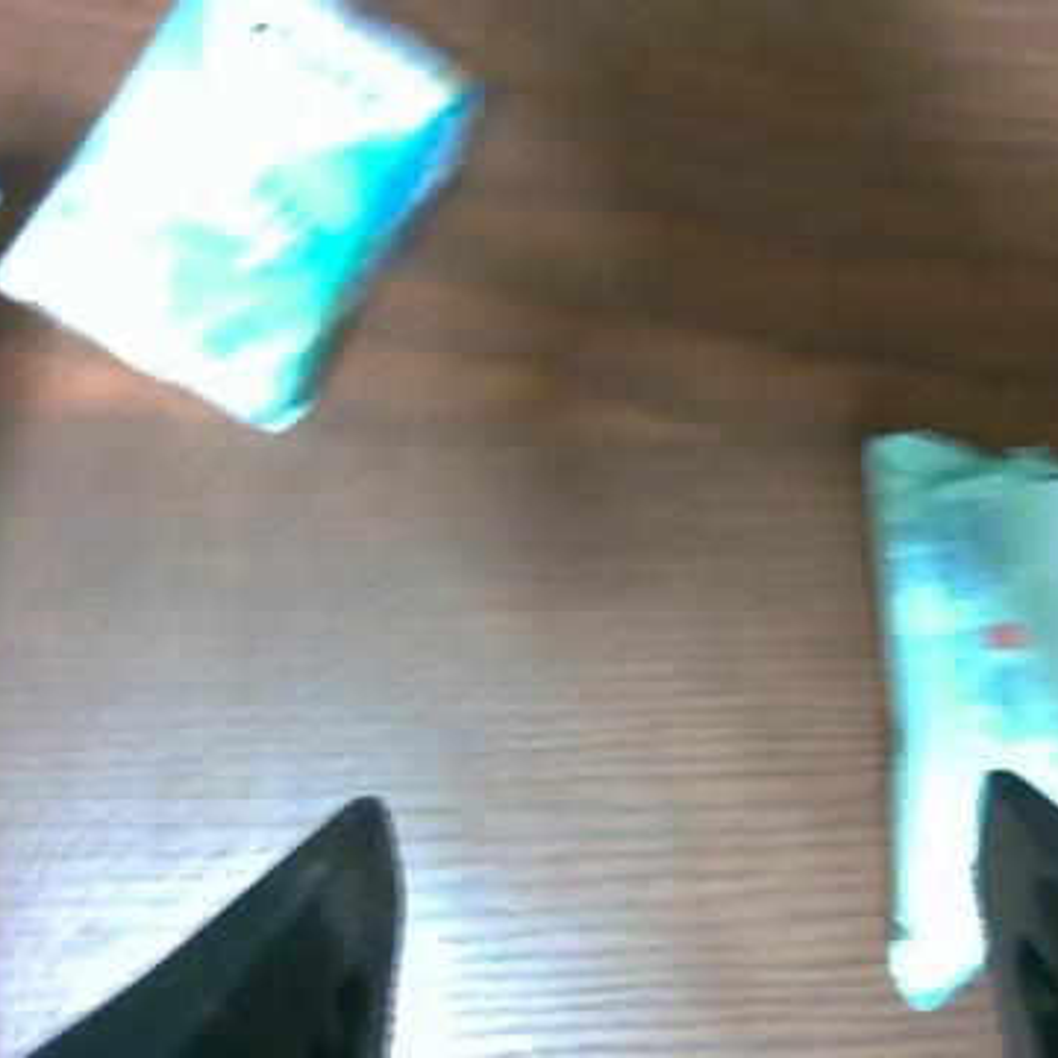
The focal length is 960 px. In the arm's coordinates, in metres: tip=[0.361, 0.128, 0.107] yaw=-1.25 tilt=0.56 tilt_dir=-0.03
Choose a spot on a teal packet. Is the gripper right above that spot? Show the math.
Teal packet: at (271, 148)
Where the gripper would land: (556, 733)
Gap right in the picture ≈ -0.056 m
Gap up in the picture ≈ 0.107 m
Picture right, in the arm's axes = (cos(yaw), sin(yaw)) = (cos(-1.25), sin(-1.25)) = (0.315, -0.949)
Picture up, in the arm's axes = (-sin(yaw), cos(yaw)) = (0.949, 0.315)
Move = gap right · picture right + gap up · picture up = -0.056 · (0.315, -0.949) + 0.107 · (0.949, 0.315) = (0.084, 0.087) m
New position = tip + move = (0.361, 0.128) + (0.084, 0.087) = (0.445, 0.215) m
Length of the move = √(0.084² + 0.087²) = 0.121 m
Lined up (within 0.02 m)? 0.121 ≥ 0.02, so no
